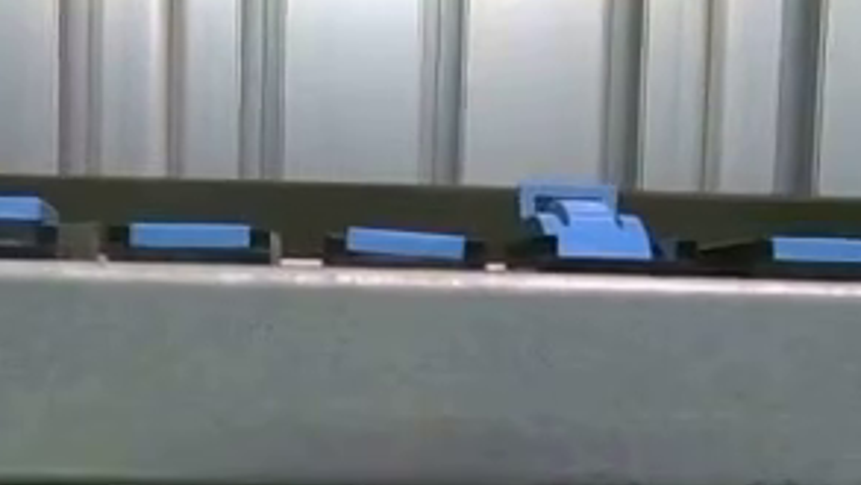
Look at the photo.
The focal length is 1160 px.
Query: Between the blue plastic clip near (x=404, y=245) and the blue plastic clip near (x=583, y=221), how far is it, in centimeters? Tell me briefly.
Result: Approximately 2.2 centimetres.
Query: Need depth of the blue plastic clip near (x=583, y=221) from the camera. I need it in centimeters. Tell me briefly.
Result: Depth: 12.0 centimetres.
